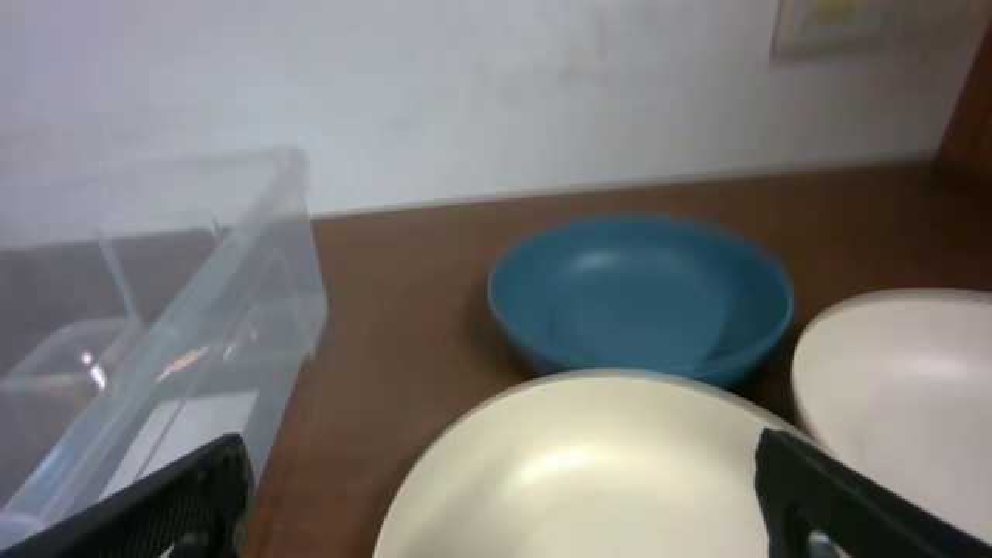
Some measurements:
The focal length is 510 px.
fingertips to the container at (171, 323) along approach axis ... 4.1in
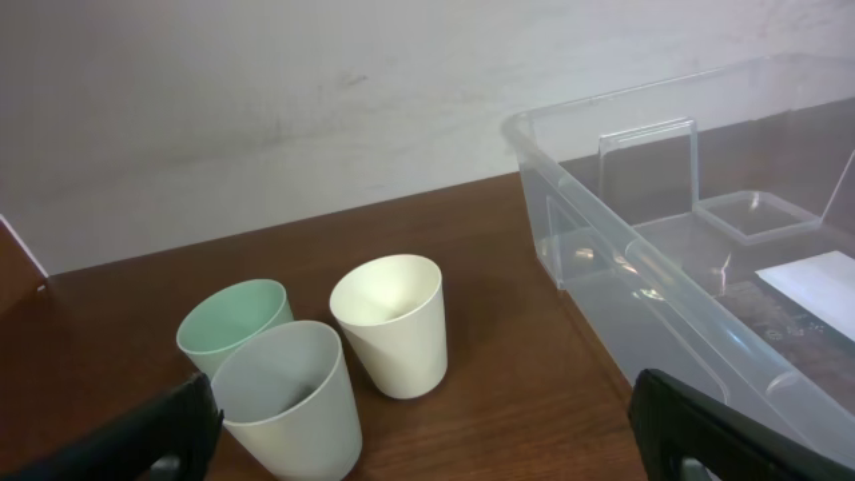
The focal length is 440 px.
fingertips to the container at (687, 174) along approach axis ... 13.0in
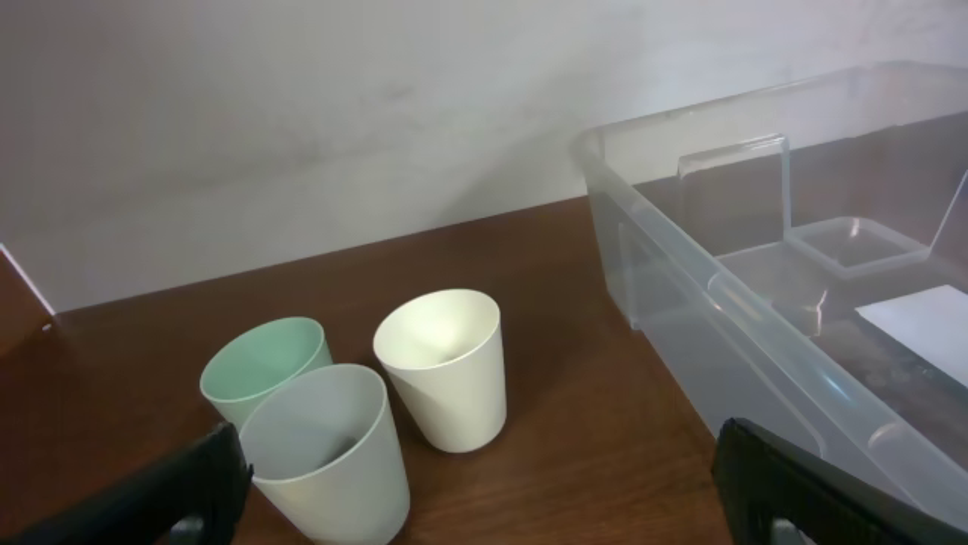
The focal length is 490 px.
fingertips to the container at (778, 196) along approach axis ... 12.9in
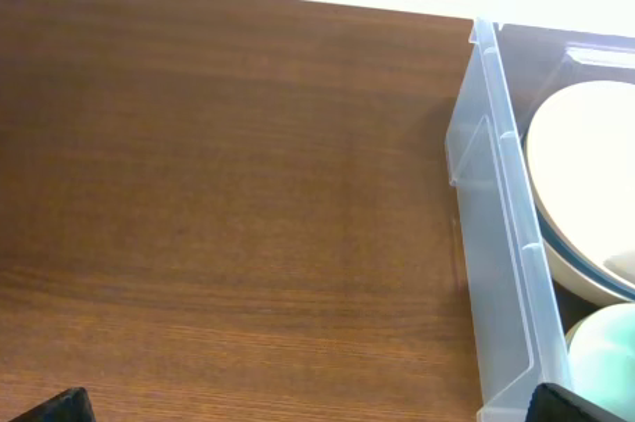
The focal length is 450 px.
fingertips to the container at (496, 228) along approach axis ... 8.3in
